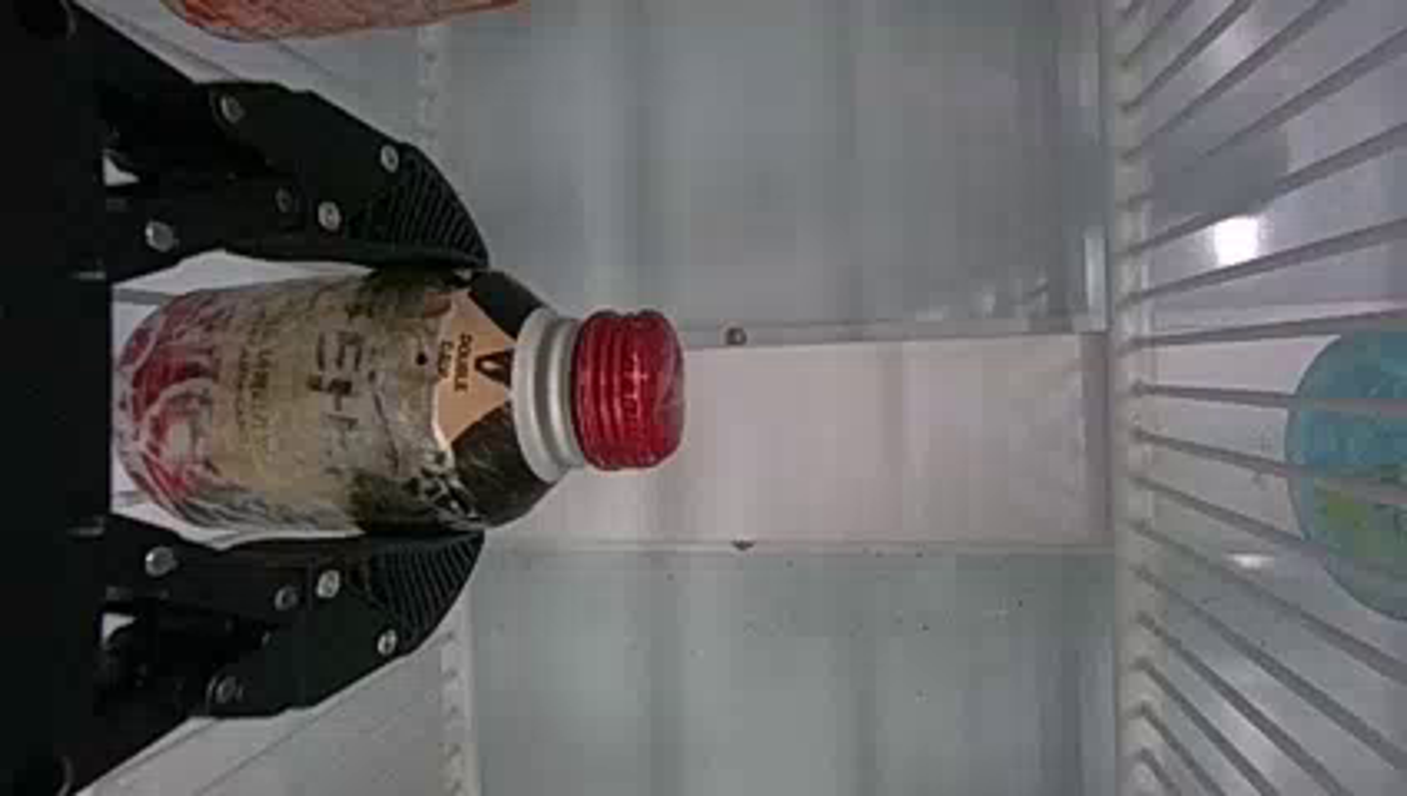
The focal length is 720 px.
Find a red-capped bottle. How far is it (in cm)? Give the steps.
Pixel: (383, 402)
Endpoints: (398, 273), (398, 529)
Apparent size = 529 - 273 = 256 px
Physical size: about 5.2 cm
Depth = focal length * physical size / apparent size = 720 * 5.2 / 256 = 14.6 cm
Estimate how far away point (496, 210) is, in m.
0.338
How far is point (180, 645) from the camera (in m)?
0.103
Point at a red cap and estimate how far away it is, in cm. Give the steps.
Pixel: (628, 366)
Endpoints: (628, 316), (628, 465)
Apparent size = 465 - 316 = 149 px
Physical size: about 2.8 cm
Depth = focal length * physical size / apparent size = 720 * 2.8 / 149 = 13.5 cm
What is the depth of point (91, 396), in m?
0.082
